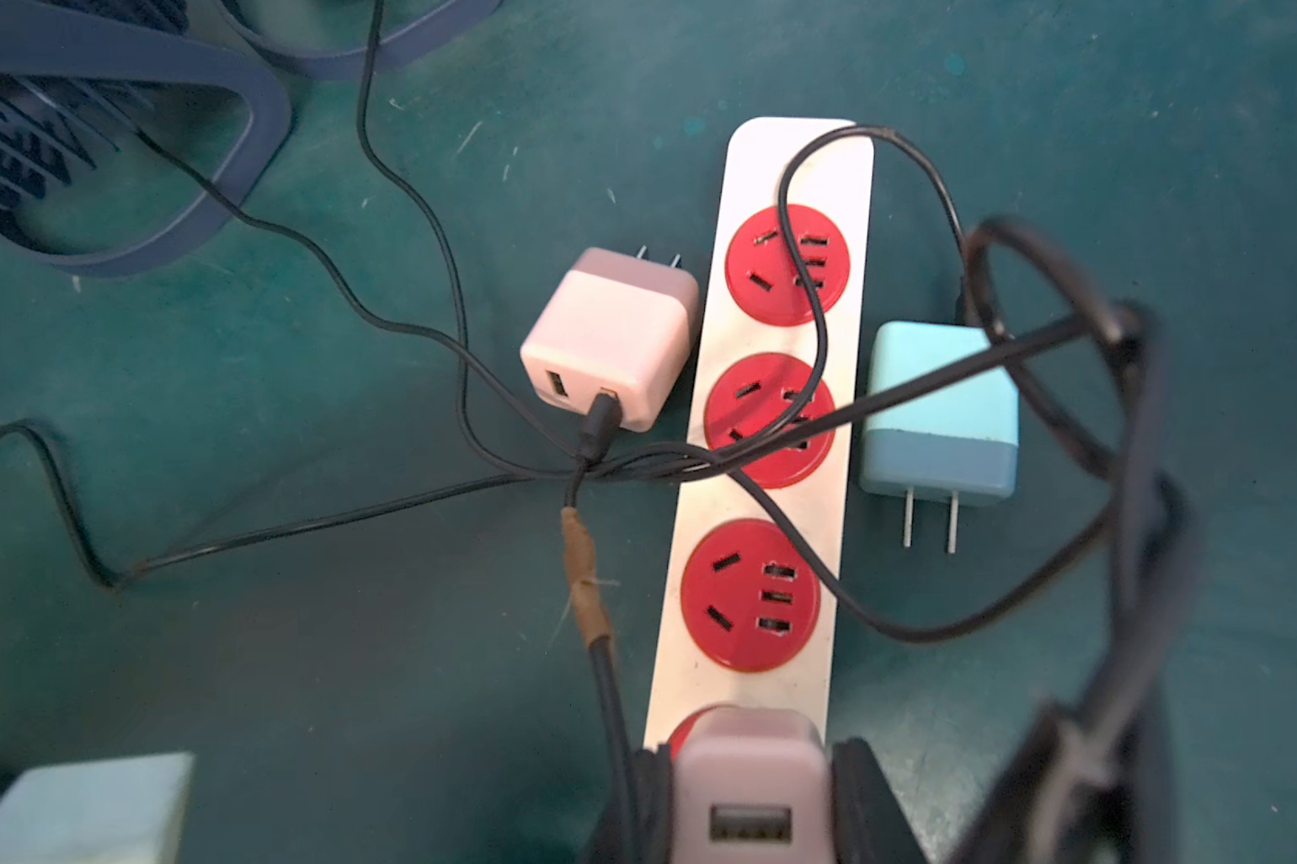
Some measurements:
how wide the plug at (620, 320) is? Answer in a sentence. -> From the image, the width of the plug at (620, 320) is estimated at 4.7 cm.
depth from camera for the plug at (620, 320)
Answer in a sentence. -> The camera is separated from the plug at (620, 320) by 18.1 cm.
